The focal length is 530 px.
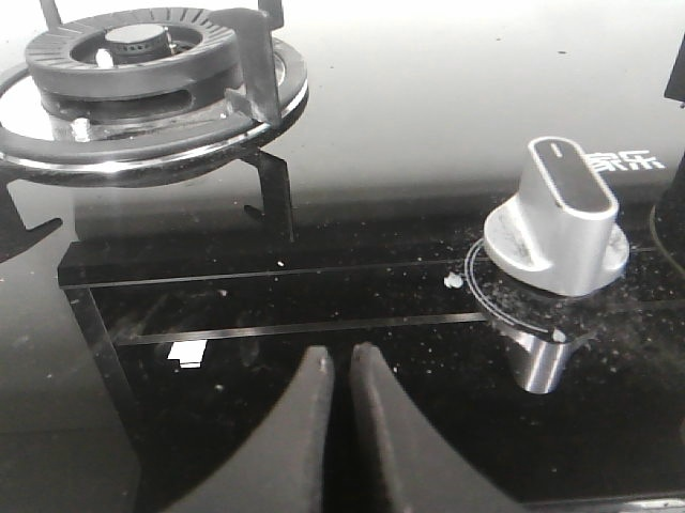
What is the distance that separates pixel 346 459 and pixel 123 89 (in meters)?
0.233

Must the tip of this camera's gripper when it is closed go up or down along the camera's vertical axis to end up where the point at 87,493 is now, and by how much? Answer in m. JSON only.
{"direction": "down", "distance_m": 0.029}

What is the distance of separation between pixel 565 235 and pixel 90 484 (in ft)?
0.450

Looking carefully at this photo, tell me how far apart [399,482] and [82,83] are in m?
0.277

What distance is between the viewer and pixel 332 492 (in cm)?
11.0

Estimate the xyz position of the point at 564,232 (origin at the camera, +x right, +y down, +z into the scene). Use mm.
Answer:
(60, -1, 144)

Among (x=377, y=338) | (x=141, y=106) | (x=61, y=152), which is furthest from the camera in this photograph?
(x=141, y=106)

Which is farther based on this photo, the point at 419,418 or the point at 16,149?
the point at 16,149

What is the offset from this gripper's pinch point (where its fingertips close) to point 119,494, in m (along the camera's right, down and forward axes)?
(-0.053, 0.029, 0.011)

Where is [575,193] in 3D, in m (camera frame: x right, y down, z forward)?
(0.064, -0.011, 0.145)

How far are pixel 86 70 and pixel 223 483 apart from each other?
0.879 ft

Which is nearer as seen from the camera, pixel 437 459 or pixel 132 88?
pixel 437 459

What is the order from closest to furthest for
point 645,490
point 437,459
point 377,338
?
point 437,459
point 645,490
point 377,338

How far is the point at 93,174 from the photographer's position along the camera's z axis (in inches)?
9.95

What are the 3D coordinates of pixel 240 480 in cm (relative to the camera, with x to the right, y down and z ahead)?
(-1.3, 3.0, 6.6)

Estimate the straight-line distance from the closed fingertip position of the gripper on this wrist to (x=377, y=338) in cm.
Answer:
4.6

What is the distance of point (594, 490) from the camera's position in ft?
0.398

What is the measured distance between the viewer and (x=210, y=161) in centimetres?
25.9

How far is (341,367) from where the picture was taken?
0.153 m

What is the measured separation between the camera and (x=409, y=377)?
0.148 meters

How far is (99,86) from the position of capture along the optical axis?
27.5cm

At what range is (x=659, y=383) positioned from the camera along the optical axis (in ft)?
0.469

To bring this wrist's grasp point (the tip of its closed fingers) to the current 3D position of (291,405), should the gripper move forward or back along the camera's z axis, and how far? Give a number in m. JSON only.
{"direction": "back", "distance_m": 0.031}

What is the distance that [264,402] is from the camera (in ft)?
0.476

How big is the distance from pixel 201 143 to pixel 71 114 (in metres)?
0.086

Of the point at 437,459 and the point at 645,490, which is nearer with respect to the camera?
the point at 437,459

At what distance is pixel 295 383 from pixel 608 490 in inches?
3.18
